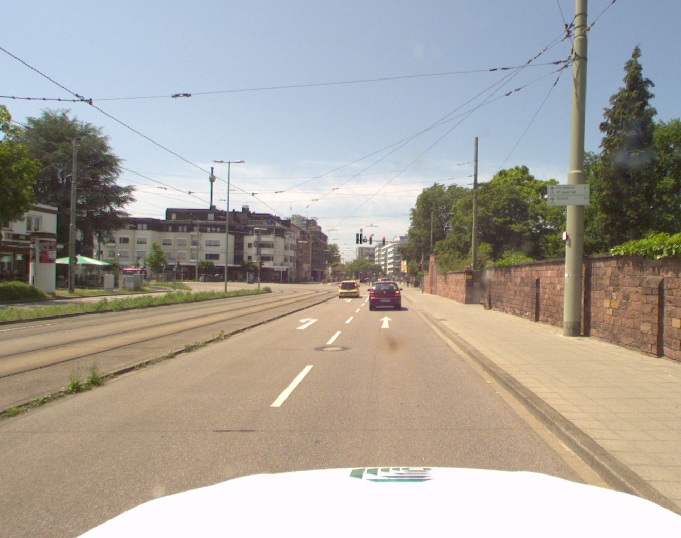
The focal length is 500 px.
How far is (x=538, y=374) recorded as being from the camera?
6.98 m

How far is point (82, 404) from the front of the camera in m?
6.35

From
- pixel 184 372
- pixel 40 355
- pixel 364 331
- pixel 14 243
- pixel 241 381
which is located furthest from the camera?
pixel 14 243

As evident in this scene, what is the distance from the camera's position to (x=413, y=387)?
6770 millimetres

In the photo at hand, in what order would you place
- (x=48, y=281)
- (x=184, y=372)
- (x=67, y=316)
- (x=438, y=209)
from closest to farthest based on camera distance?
(x=184, y=372) < (x=67, y=316) < (x=48, y=281) < (x=438, y=209)

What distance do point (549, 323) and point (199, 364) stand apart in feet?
33.8

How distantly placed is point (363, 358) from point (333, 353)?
0.86 m

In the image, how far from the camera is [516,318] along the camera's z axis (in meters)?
16.7

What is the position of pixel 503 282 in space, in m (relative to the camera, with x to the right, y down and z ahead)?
(6.99, 0.58, 20.62)

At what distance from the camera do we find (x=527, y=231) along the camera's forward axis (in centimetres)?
4657

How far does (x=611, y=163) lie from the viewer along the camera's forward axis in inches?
870

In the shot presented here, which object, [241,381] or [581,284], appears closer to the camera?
[241,381]

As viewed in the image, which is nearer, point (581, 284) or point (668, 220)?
point (581, 284)

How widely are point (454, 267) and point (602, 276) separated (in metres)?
25.4

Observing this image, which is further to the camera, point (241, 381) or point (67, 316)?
point (67, 316)

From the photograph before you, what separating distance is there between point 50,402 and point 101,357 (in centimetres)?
338

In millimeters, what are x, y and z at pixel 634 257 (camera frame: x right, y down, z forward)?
(5882, -217, 9472)

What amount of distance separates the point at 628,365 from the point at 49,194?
5649cm

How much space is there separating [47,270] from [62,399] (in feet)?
103

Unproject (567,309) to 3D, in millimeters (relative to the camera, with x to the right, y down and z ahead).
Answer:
(5555, 978, 11694)

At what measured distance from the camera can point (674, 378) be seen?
6451 millimetres

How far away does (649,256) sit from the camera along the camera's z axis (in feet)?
29.2

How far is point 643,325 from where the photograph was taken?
28.9 feet
